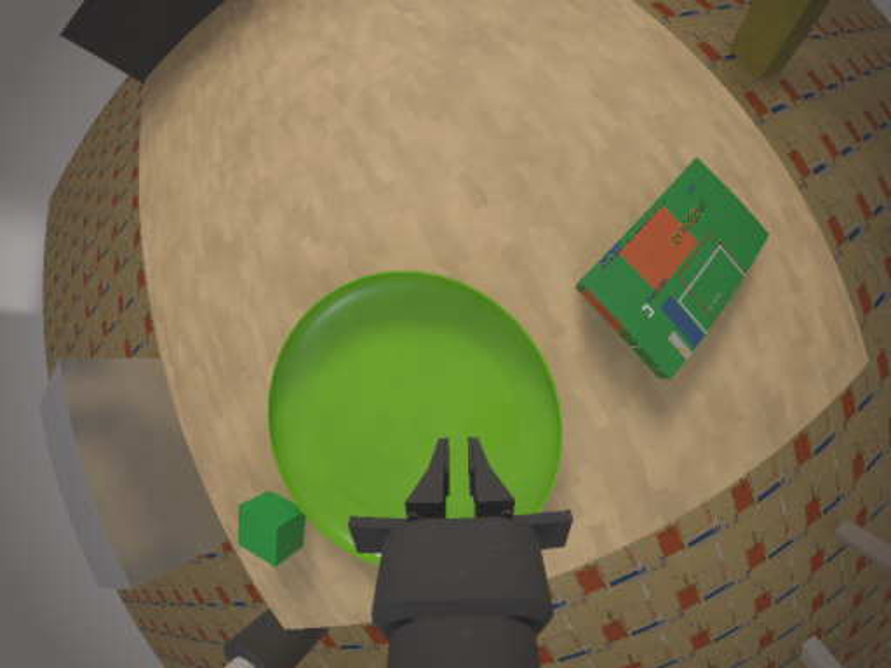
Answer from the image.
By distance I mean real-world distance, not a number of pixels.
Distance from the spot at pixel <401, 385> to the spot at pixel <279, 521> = 0.156 meters
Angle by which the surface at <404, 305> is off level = 20 deg
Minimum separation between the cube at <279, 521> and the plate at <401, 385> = 0.017 meters
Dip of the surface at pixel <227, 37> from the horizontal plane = 0 deg
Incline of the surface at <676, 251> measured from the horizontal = 9 deg
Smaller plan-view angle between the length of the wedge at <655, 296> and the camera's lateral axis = 44 deg
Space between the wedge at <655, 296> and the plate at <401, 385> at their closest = 0.046 meters
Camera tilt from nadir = 14 deg
